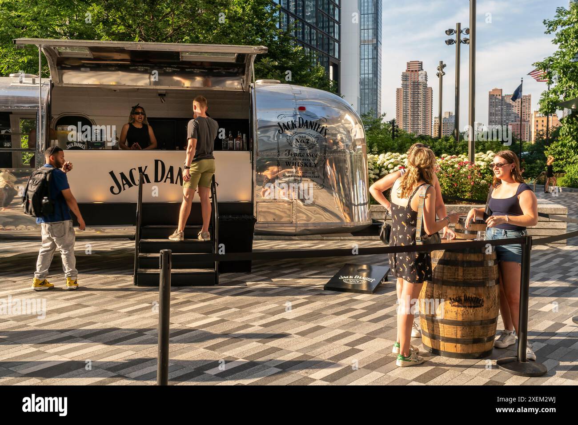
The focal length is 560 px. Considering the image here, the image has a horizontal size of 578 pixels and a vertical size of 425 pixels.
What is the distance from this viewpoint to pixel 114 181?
30.9ft

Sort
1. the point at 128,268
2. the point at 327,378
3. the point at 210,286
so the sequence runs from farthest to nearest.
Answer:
1. the point at 128,268
2. the point at 210,286
3. the point at 327,378

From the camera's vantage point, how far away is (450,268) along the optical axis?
5.09 metres

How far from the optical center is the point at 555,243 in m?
12.4

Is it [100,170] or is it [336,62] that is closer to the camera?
[100,170]

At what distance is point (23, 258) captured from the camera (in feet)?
35.8

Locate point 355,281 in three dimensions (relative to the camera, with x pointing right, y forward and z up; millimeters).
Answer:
(984, 8312, -1023)

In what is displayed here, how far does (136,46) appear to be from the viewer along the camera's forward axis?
8.45m

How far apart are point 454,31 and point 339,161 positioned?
21.1m

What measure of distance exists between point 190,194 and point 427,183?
14.7 feet

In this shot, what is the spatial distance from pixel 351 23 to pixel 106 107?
69.2 m

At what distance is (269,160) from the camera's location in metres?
9.35

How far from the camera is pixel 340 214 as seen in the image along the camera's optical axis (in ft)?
31.3

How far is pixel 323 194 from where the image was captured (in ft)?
31.0

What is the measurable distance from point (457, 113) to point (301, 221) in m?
20.0

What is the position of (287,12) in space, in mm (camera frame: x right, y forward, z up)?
(-152, 54781, 19541)

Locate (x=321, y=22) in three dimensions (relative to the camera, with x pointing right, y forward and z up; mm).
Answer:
(3659, 62875, 21283)

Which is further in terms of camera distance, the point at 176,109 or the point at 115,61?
the point at 176,109

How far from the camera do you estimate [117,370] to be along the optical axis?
16.2 ft

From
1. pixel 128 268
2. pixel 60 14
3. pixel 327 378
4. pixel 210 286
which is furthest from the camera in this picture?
pixel 60 14

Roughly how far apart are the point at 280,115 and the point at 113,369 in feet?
18.4

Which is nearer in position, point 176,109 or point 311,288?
point 311,288

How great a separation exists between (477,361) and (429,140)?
75.8 feet
